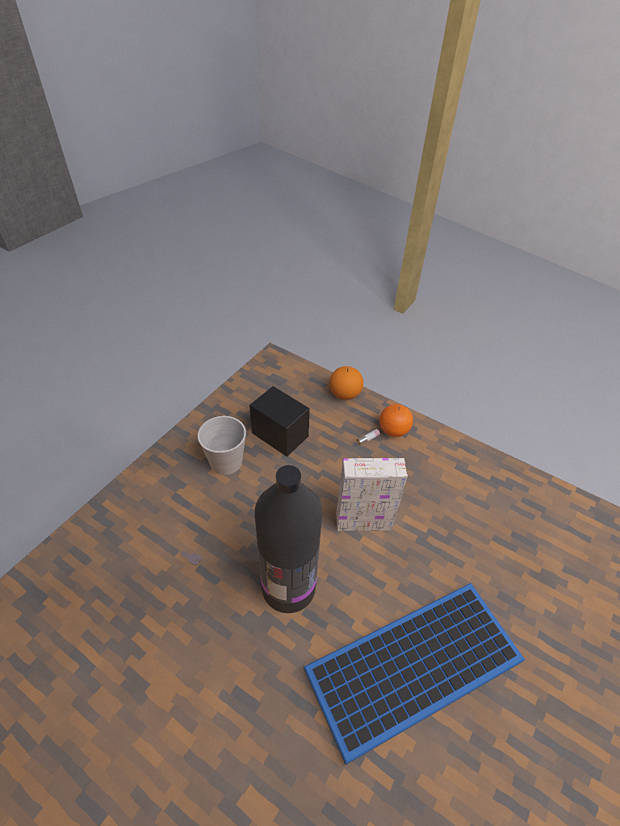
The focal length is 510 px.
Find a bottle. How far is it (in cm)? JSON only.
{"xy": [288, 541], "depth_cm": 63.3}
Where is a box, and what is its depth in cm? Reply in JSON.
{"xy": [370, 493], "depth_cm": 81.8}
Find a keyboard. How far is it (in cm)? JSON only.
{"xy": [409, 670], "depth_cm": 73.8}
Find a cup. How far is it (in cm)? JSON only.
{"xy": [223, 440], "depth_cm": 99.8}
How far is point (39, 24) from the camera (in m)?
2.412
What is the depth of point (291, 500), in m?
0.614
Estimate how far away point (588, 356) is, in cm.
222.1
